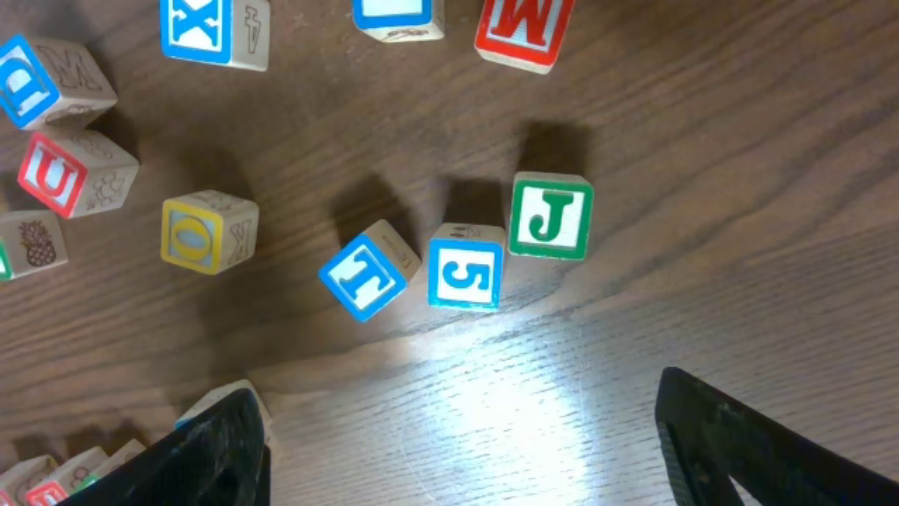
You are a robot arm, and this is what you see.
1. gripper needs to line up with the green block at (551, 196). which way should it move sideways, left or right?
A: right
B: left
A: right
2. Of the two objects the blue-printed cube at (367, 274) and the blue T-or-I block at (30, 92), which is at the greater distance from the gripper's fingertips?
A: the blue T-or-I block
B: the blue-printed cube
A: the blue T-or-I block
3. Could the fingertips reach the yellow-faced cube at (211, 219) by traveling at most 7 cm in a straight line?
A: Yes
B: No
B: No
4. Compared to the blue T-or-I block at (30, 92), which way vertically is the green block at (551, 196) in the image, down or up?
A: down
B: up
A: down
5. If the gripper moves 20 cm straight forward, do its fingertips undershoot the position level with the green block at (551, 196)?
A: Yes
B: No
B: No
